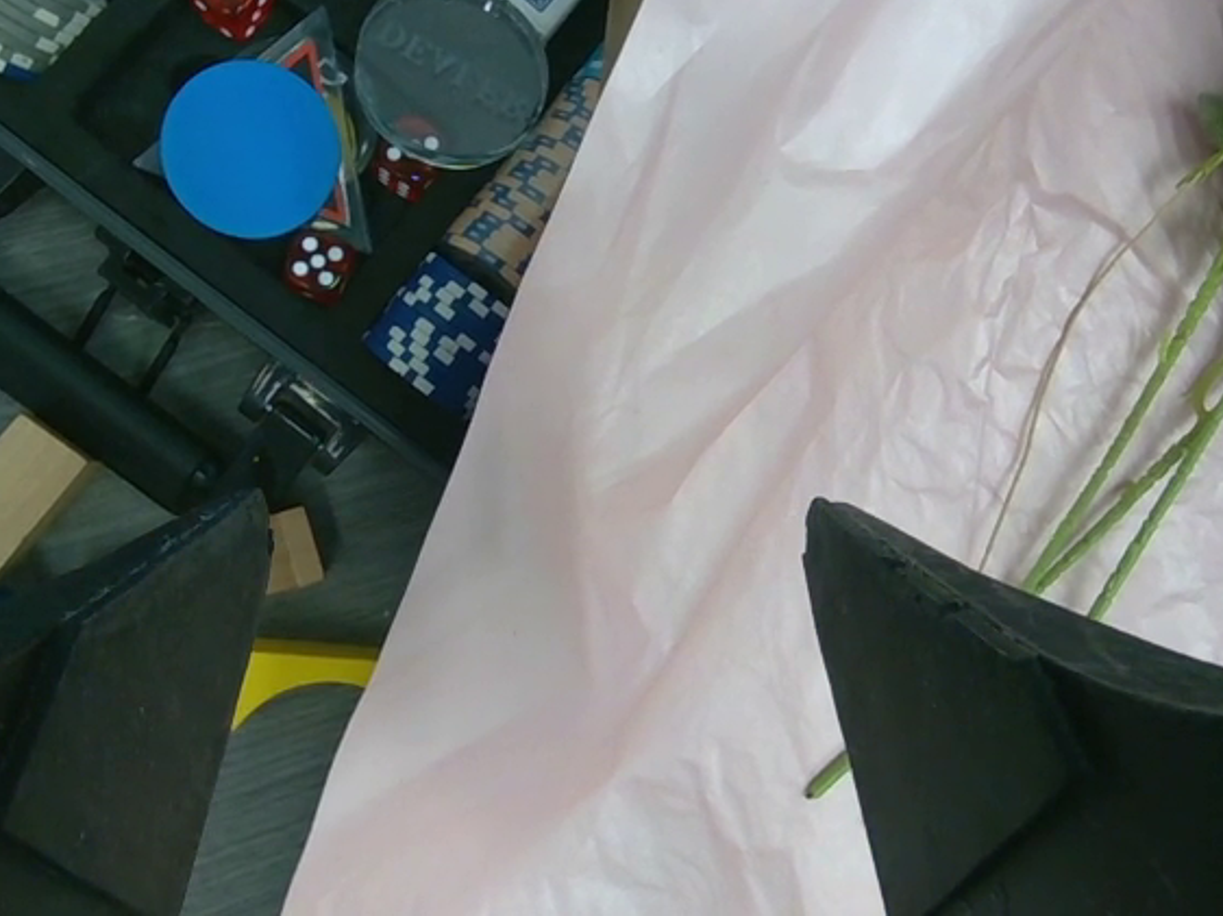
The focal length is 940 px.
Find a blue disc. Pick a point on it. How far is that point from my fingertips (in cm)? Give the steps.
Where the fingertips would meet: at (529, 512), depth ~ 14.9 cm
Blue disc: at (246, 133), depth ~ 26.5 cm
Forward = object depth - fingertip depth = 26.5 - 14.9 = 11.6 cm
Right of the fingertips ~ -8.3 cm
Down from the fingertips ~ -9.3 cm
Straight-line distance = sqrt(forward**2 + right**2 + down**2) = sqrt(11.6**2 + (-8.3)**2 + (-9.3)**2) = 17.0 cm
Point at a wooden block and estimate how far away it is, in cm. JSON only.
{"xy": [29, 475], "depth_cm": 28.0}
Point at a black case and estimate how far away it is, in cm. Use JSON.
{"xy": [3, 138], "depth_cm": 26.0}
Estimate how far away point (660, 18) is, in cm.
19.7
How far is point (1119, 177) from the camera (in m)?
0.399
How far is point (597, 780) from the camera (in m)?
0.303
